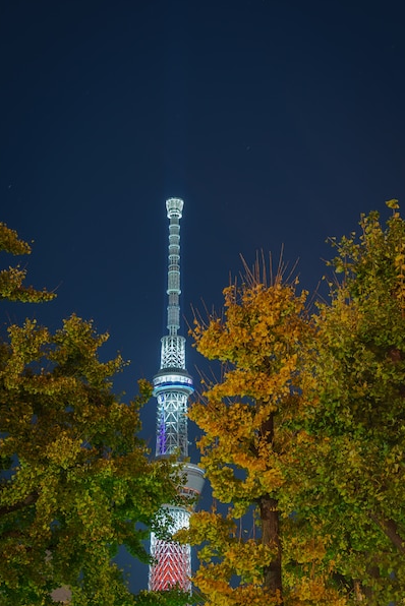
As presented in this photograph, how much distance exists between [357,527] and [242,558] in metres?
3.15

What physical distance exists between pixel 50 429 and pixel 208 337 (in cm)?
419

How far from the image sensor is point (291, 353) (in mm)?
16589

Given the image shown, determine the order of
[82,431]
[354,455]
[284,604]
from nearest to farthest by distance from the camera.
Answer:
[354,455] < [284,604] < [82,431]

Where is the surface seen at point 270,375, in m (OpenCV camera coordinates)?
(1.53, 1.65, 16.59)

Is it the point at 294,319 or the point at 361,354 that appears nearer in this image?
the point at 361,354

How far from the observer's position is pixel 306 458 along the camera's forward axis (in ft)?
40.5

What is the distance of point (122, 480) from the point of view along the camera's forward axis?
17223mm

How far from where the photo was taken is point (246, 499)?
15.8 m

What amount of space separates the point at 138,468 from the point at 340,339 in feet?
24.2

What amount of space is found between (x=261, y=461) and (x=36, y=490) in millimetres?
5420

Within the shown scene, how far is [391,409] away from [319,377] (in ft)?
4.48

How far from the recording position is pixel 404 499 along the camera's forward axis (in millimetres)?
11074

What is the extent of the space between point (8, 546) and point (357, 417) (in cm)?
837

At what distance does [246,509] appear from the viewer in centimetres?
1577

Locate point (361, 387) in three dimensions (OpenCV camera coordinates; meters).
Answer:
(2.62, 1.40, 12.05)

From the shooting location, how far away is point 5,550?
15.6 m

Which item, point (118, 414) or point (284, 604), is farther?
point (118, 414)

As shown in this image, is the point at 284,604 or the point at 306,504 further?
the point at 284,604

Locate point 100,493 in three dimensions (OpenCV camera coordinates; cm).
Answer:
(-235, 439, 1685)

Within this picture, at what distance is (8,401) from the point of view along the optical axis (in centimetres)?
1670

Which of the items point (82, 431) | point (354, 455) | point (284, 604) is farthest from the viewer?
point (82, 431)

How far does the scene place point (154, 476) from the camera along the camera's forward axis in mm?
17861
